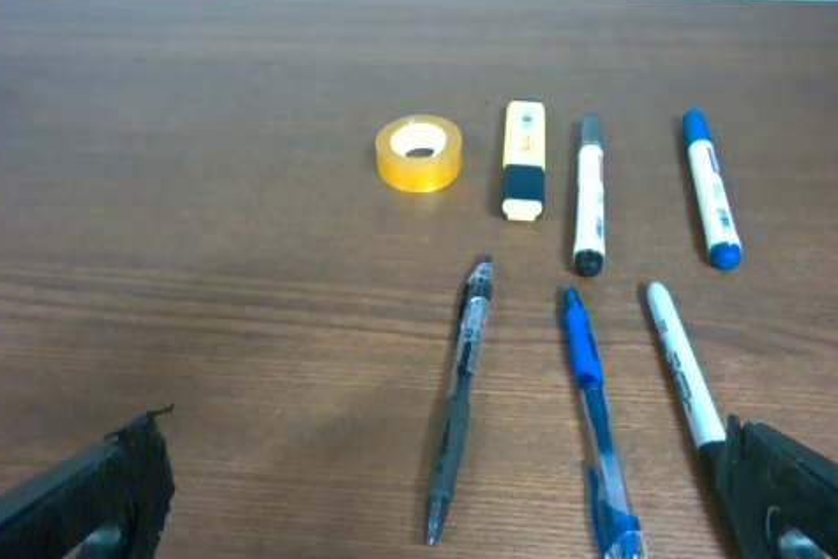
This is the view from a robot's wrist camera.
(1) In the approach direction, what's the distance between the fingertips and the blue-capped marker at (725, 249)? Answer in centimetres.
Solution: 19.7 centimeters
(2) Is the black pen at (478, 286) right of the gripper or left of it?
Solution: Right
(3) What's the fingertip-to-target distance if the target is the white pen at (591, 178)? Answer in centimetres.
Solution: 26.0 centimeters
